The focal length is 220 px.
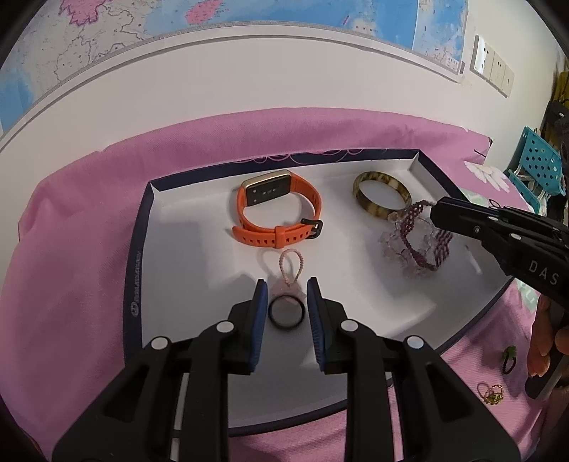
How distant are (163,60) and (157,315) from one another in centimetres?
24.4

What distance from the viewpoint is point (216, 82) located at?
0.195 meters

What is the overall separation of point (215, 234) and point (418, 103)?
367mm

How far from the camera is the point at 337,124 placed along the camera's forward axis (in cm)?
25.4

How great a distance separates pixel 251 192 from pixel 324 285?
0.296ft

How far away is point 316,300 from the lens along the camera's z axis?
9.7 cm

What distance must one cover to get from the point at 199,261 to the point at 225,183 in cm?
7.4

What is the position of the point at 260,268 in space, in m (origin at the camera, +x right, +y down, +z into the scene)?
(-0.017, 0.027, 0.147)

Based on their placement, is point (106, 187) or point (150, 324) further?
point (106, 187)

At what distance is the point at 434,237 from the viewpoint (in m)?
0.151

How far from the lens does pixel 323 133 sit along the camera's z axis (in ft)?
0.836

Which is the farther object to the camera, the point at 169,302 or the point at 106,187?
the point at 106,187

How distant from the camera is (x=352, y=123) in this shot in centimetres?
25.9

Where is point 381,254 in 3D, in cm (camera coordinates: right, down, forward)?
(7.5, 2.0, 15.9)

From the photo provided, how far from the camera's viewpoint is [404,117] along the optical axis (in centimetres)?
27.5

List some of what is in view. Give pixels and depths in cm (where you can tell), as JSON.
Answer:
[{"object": "white tray", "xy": [185, 249], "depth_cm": 15.2}, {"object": "dark purple beaded bracelet", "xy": [423, 235]}, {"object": "pink cloth", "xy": [78, 231]}, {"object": "clear crystal bracelet", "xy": [395, 247]}, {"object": "small dark hair tie", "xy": [509, 359]}, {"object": "orange watch", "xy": [277, 213], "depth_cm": 17.9}]

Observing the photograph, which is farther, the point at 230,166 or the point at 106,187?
the point at 106,187

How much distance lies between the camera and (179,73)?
0.172 metres
